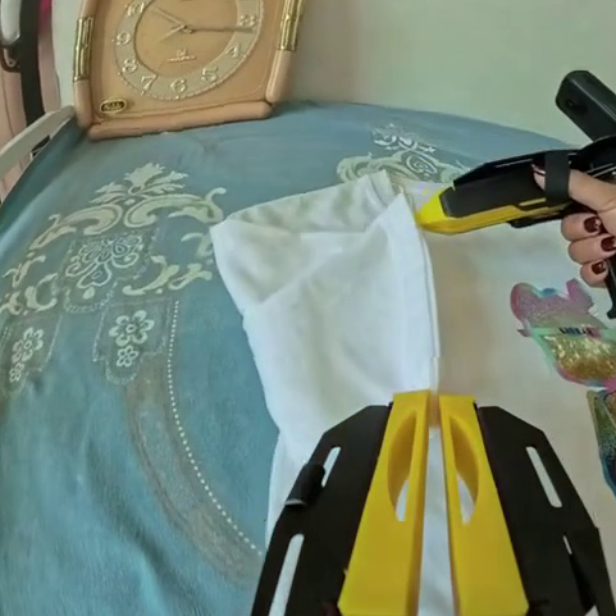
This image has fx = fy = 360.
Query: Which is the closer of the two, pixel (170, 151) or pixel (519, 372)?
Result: Pixel (519, 372).
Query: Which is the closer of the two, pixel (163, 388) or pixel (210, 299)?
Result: Pixel (163, 388).
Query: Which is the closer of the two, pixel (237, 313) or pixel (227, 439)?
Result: Pixel (227, 439).
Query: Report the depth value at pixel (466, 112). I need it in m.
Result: About 1.022 m.
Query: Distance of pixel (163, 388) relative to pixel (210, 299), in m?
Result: About 0.129 m.
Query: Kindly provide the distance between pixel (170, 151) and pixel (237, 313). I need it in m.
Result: About 0.562 m.
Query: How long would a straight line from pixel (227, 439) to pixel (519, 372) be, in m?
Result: About 0.321 m.
